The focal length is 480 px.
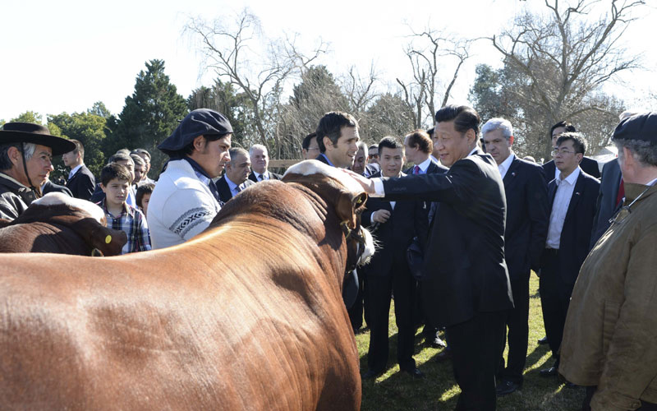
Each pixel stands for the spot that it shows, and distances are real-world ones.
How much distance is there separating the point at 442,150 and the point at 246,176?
4.02 metres

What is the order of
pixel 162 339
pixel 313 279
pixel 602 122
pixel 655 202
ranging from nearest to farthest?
pixel 162 339, pixel 313 279, pixel 655 202, pixel 602 122

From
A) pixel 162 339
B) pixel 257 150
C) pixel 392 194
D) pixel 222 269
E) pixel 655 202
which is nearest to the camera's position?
pixel 162 339

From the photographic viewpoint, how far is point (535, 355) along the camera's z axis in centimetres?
627

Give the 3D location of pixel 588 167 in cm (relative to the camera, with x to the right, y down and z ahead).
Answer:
(401, -59, 739)

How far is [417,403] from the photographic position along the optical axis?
16.0ft

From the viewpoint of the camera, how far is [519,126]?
29.8m

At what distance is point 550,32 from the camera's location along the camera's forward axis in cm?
2322

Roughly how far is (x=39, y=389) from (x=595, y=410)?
2.52 m

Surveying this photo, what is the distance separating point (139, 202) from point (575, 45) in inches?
919

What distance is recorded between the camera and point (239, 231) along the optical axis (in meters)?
1.75

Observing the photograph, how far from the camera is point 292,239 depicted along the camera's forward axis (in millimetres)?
1896

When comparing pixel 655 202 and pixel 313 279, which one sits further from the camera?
pixel 655 202

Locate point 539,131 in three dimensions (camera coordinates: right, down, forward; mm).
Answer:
(12142, -4237, 27594)

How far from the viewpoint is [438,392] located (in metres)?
5.14

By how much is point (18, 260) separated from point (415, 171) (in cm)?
557

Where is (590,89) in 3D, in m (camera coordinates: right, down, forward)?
(12.70, -5.64, 23.23)

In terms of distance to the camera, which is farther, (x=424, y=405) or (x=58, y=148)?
(x=424, y=405)

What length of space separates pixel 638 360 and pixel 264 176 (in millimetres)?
6620

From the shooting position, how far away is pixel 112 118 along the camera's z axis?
41.6m

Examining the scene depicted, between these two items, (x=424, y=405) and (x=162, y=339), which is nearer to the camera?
(x=162, y=339)

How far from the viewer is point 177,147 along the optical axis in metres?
2.78

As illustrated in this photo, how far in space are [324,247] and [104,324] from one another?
3.88ft
